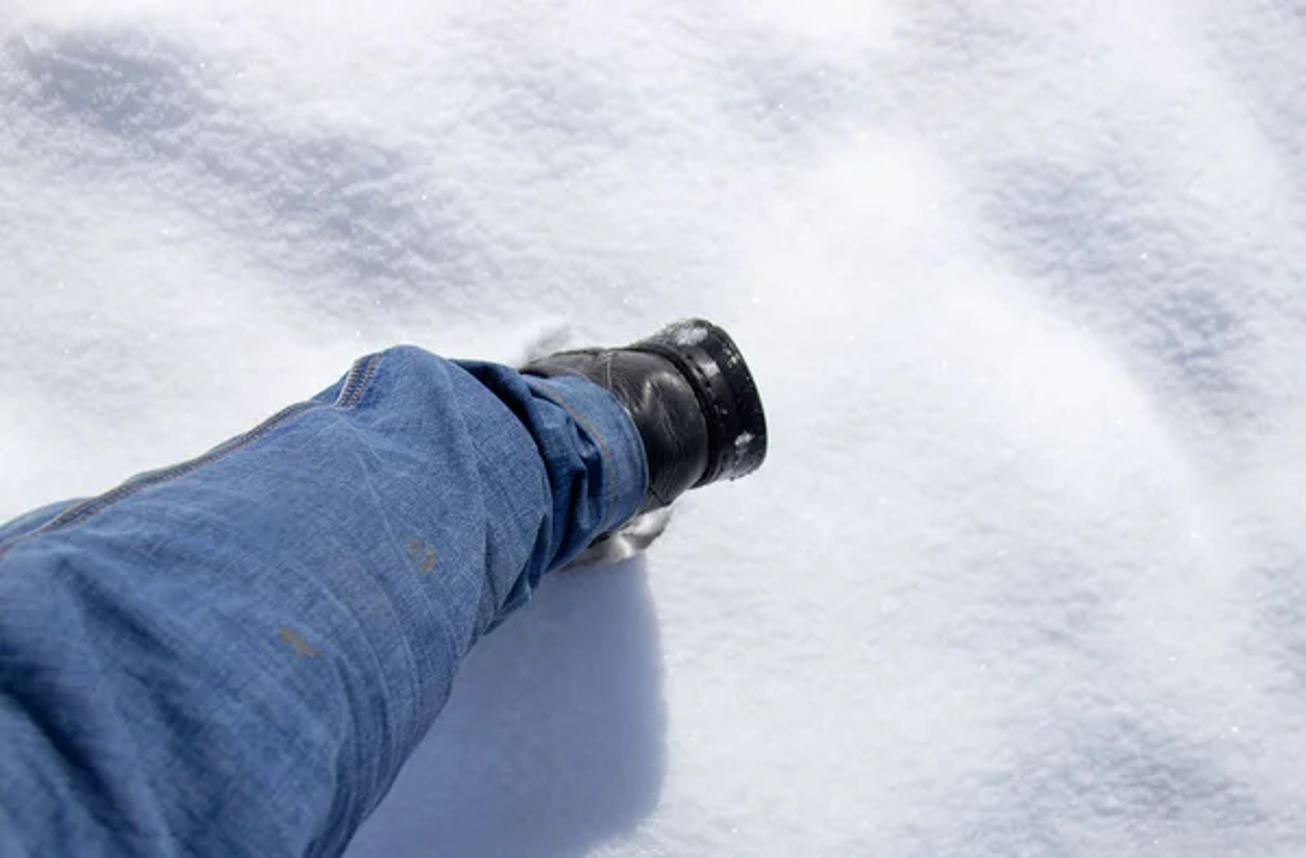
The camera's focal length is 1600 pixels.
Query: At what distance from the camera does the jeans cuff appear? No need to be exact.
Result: About 1.02 meters.
